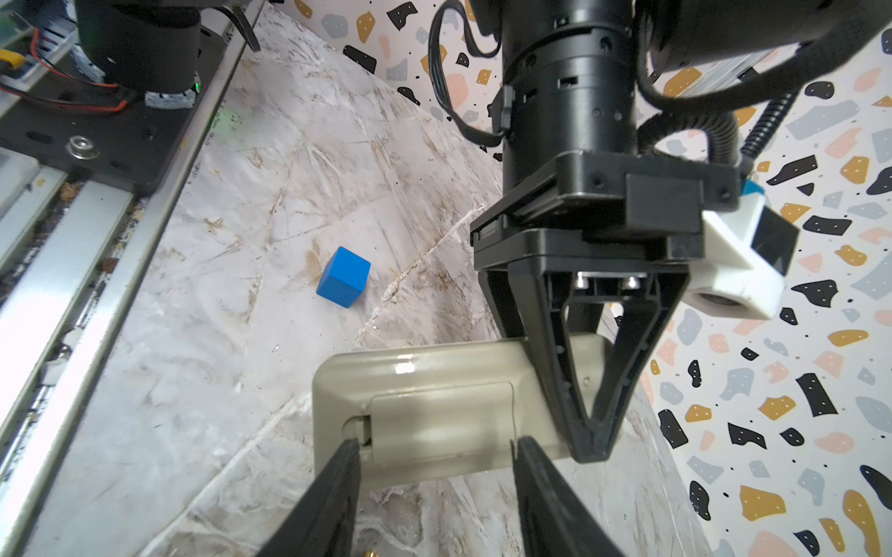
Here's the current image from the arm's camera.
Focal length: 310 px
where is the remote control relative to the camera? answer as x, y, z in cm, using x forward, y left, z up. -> 12.1, 2.0, -3.5
